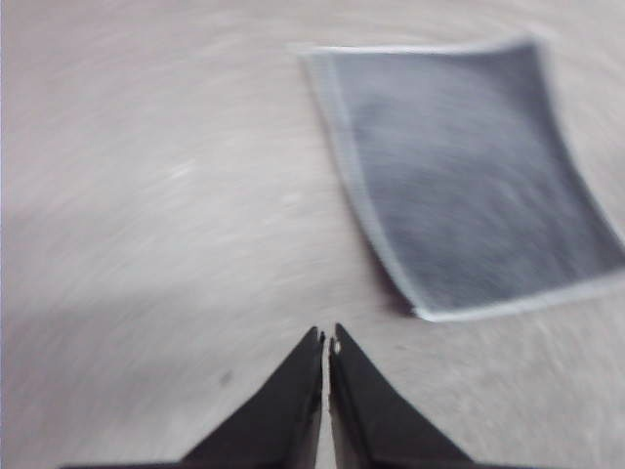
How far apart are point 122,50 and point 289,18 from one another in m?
0.144

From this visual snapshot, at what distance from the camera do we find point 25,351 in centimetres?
23.1

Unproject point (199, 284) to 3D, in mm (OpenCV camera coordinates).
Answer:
(-77, 31, 272)

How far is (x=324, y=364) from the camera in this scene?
21.0 cm

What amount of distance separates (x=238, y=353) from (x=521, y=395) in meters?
0.194

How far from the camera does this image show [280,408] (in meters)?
0.083

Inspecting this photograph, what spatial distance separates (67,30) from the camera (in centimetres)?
31.8

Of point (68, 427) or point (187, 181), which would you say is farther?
point (187, 181)

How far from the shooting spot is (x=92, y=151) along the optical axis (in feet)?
0.940

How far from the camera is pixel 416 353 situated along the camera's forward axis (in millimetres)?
294

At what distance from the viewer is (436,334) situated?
30.3cm

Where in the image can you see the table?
(147, 195)

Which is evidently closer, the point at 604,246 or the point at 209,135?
the point at 209,135

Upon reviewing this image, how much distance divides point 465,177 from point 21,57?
13.26 inches

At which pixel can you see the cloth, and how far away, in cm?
(469, 176), 37.3 cm

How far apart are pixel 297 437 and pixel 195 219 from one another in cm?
23.2

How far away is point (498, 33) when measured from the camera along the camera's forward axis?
18.66 inches

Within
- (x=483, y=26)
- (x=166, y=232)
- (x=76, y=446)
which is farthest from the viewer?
(x=483, y=26)

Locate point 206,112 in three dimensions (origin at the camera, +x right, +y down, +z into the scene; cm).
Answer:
(-8.7, -8.8, 32.5)
